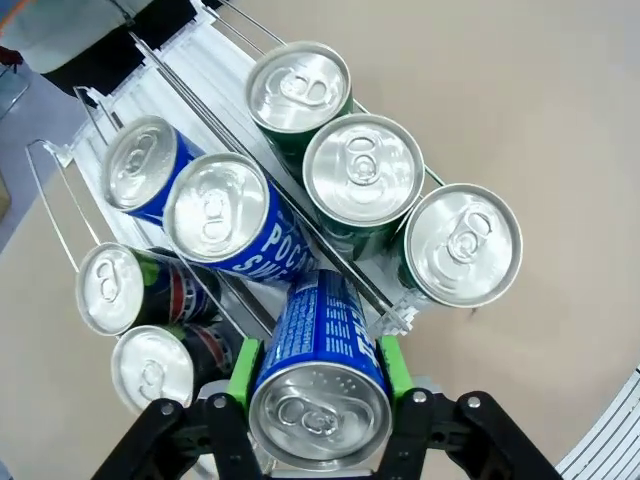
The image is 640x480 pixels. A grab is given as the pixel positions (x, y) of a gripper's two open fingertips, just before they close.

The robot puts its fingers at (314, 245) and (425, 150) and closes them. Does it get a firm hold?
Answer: Yes

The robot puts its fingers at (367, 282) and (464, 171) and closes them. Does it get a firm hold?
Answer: Yes

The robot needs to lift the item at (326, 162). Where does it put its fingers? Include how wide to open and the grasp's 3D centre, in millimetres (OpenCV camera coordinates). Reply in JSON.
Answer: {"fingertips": [[288, 232], [425, 134]], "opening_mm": 88, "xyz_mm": [19, -31, 179]}

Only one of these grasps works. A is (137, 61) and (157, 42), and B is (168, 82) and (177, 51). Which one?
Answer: A

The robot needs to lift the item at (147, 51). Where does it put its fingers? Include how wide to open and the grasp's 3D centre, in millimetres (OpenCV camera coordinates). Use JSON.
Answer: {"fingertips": [[136, 61], [157, 41]], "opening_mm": 31, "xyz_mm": [-190, -209, 321]}

